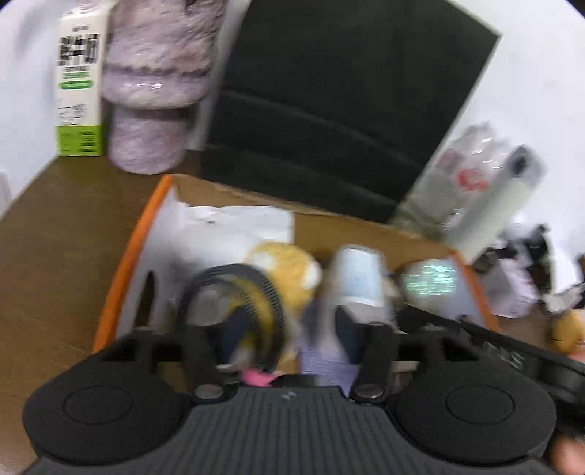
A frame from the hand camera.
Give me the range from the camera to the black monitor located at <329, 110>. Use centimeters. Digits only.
25.3
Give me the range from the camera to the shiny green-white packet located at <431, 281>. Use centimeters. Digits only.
26.2
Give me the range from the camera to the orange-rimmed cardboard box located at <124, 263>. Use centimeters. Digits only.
13.7
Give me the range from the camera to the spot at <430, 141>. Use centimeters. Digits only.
26.6
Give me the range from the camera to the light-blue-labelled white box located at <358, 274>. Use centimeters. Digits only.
20.1
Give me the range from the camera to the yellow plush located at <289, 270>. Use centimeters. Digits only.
18.9
